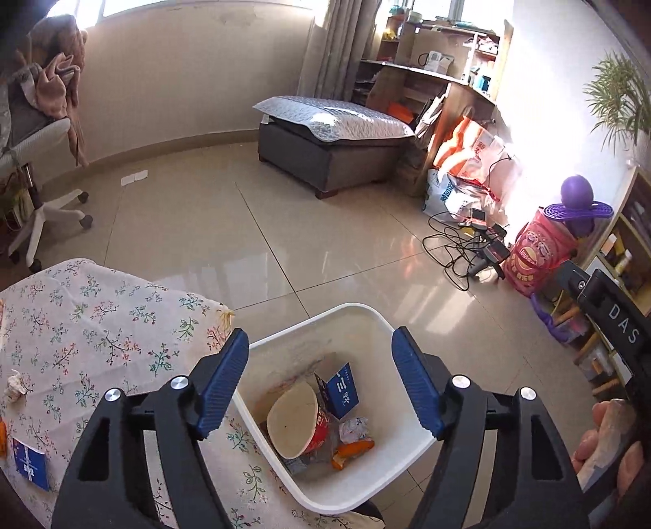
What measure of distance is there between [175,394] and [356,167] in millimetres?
1131

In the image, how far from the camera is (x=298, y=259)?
0.782 m

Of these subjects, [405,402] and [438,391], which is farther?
[405,402]

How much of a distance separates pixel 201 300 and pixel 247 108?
1563 millimetres

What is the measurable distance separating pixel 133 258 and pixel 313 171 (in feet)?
2.586

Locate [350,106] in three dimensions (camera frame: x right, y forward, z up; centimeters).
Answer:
(15.9, 111.6, 86.3)

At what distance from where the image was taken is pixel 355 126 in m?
0.887

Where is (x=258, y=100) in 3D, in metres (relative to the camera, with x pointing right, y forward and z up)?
(-0.416, 1.365, 1.128)

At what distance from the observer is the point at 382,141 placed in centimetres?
103.6

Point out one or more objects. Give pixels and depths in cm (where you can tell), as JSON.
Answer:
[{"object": "crumpled white paper", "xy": [14, 391]}, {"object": "orange scrap", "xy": [2, 438]}, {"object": "crumpled wrapper", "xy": [353, 429], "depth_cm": 38.5}, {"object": "blue carton", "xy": [343, 391], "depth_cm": 38.4}, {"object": "tabletop", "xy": [102, 326]}, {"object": "white bin", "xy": [411, 450], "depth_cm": 22.4}]

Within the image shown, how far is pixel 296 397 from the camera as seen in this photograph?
37.1cm

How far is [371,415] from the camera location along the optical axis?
39.4 cm

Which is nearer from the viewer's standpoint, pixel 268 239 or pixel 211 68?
pixel 268 239

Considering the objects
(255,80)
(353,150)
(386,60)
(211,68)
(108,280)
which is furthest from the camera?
(386,60)

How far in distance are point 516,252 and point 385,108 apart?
123.5cm

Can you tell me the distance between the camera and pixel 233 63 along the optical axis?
109.2 centimetres

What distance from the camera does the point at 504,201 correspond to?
102.2cm

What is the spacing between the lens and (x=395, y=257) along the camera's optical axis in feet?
2.839
